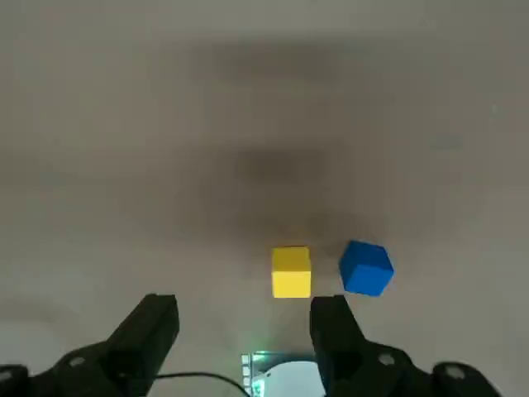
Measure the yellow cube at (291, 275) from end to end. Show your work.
Physical size ≈ 6.5 cm
Endpoints: (291, 246), (291, 297)
Apparent size = 297 − 246 = 51 px
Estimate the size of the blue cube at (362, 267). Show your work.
Physical size ≈ 6.9 cm
Endpoints: (340, 264), (393, 273)
Apparent size = √((393 − 340)² + (273 − 264)²) = 54 px
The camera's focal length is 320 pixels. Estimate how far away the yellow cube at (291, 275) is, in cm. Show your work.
Depth = focal length × physical size ÷ apparent size = 320 × 6.5 ÷ 51 = 40.8 cm
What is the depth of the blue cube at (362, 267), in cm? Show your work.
Depth = focal length × physical size ÷ apparent size = 320 × 6.9 ÷ 54 = 40.9 cm
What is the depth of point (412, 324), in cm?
51.9
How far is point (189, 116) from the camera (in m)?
0.341
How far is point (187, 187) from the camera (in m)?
0.390
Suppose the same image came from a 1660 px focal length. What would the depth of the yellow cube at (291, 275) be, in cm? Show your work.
Depth = focal length × physical size ÷ apparent size = 1660 × 6.5 ÷ 51 = 211.6 cm
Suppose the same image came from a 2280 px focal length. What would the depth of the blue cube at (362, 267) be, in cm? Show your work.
Depth = focal length × physical size ÷ apparent size = 2280 × 6.9 ÷ 54 = 291.3 cm
